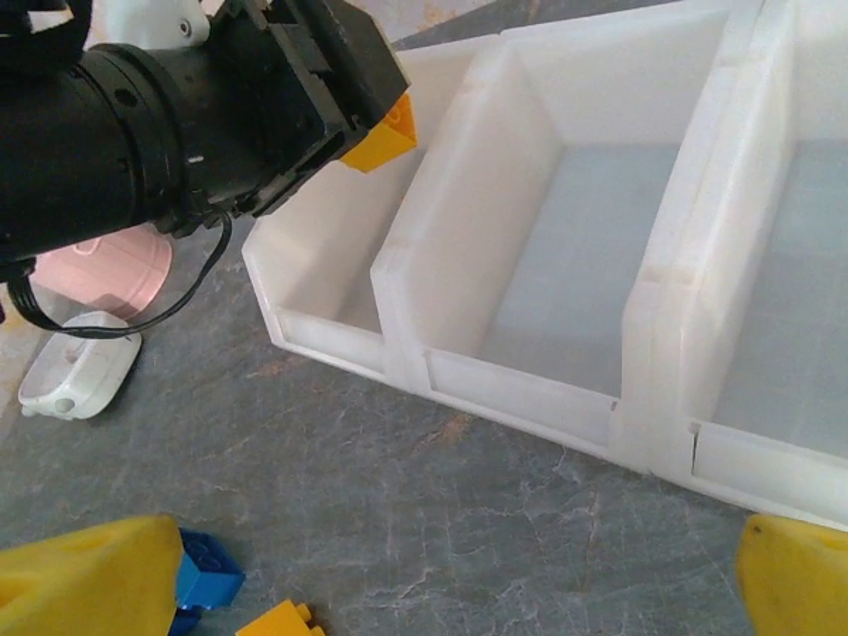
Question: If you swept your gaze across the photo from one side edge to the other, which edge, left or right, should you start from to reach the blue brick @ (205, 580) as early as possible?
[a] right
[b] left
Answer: [b]

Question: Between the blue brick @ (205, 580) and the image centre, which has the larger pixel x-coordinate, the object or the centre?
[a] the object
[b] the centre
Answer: [b]

